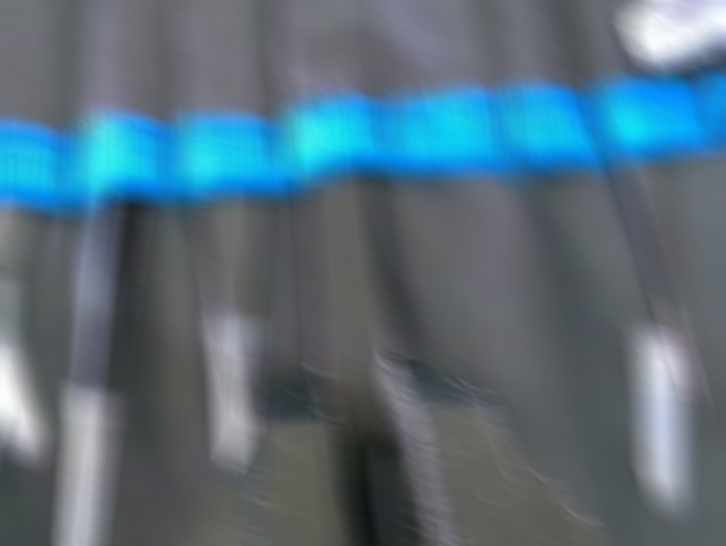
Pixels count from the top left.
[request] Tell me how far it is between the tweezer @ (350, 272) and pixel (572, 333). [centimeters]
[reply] Roughly 3.4 cm in a straight line.
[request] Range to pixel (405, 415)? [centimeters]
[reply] Close to 7.9 cm.
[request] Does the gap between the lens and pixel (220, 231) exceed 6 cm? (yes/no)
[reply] yes
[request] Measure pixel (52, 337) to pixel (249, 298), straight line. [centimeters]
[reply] The distance is about 3.0 cm.
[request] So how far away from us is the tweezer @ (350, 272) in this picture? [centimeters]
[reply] That's 10.3 cm.
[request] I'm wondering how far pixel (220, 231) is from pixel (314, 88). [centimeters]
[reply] Around 2.9 cm, point to point.
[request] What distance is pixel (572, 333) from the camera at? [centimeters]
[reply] Somewhere near 11.0 cm.
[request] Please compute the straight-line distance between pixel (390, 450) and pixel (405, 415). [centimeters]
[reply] Close to 0.6 cm.
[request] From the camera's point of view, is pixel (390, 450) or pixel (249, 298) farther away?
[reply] Pixel (249, 298), I'd say.
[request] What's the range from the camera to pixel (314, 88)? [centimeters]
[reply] It's roughly 12.0 cm from the lens.
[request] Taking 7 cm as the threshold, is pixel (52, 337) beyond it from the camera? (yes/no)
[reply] yes
